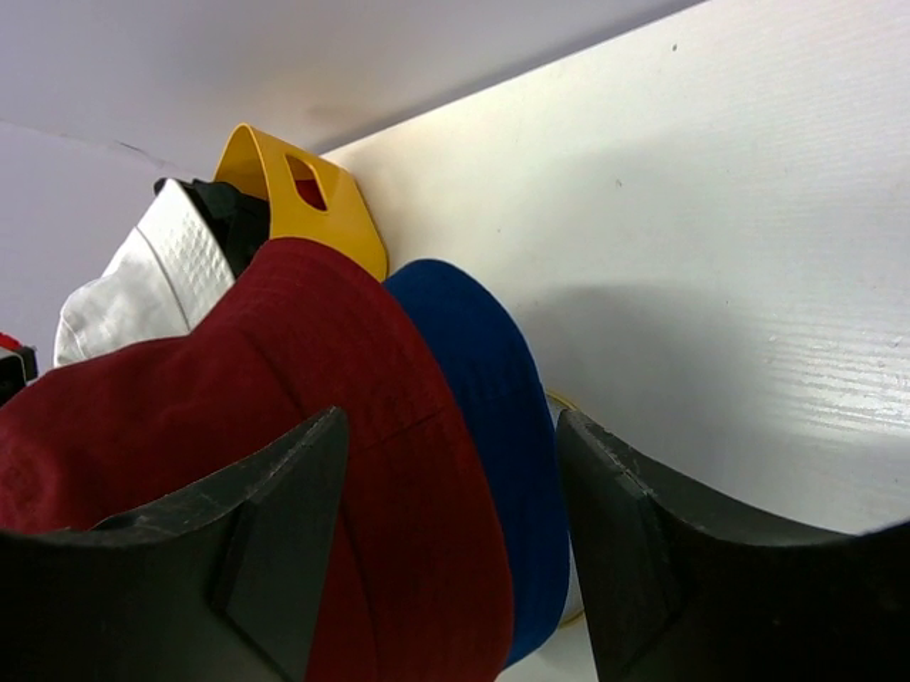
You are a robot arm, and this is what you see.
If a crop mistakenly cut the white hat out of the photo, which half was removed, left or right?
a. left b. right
a
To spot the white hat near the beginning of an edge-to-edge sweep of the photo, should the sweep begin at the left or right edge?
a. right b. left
b
